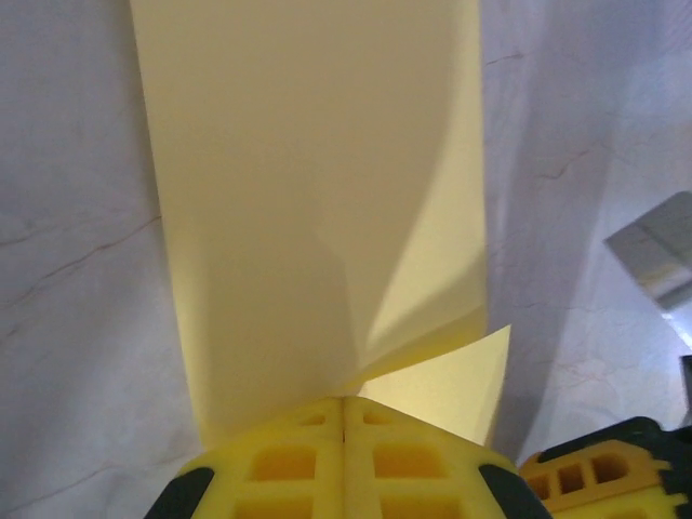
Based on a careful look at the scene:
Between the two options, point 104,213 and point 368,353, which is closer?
point 104,213

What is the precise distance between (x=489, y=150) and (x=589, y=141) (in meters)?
0.091

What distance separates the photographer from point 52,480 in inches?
2.50

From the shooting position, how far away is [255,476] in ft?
0.222

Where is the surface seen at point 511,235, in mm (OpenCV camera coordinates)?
(62, -9, 152)

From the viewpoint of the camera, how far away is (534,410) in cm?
17.0

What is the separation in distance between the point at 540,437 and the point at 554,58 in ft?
0.508

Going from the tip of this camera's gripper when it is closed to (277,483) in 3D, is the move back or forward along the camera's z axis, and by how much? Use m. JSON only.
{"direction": "back", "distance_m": 0.033}

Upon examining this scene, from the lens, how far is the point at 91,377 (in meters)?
0.066

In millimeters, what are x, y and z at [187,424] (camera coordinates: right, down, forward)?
(-28, 30, 77)

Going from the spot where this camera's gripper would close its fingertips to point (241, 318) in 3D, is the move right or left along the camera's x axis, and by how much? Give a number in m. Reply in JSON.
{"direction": "left", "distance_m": 0.020}

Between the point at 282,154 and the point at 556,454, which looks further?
the point at 556,454

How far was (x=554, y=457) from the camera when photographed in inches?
5.47

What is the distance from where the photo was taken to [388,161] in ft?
0.357

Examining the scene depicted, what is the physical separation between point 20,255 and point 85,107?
0.95 inches

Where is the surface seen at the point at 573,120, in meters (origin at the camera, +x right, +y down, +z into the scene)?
(0.102, -0.061, 0.184)

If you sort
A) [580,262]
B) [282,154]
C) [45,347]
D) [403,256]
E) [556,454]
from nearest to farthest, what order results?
1. [45,347]
2. [282,154]
3. [403,256]
4. [556,454]
5. [580,262]

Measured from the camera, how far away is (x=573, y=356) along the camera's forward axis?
194 mm

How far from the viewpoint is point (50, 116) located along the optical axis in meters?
0.062

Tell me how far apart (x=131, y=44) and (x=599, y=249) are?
0.219 m

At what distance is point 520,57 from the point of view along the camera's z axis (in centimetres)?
15.2

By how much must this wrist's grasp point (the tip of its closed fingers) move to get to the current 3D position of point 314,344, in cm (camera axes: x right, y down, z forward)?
(-0.7, -1.7, 0.2)

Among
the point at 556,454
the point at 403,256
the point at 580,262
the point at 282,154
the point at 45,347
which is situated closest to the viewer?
the point at 45,347

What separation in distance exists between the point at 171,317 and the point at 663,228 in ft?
0.364

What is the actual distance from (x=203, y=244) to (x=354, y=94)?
51 millimetres

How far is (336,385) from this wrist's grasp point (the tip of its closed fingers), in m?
0.009
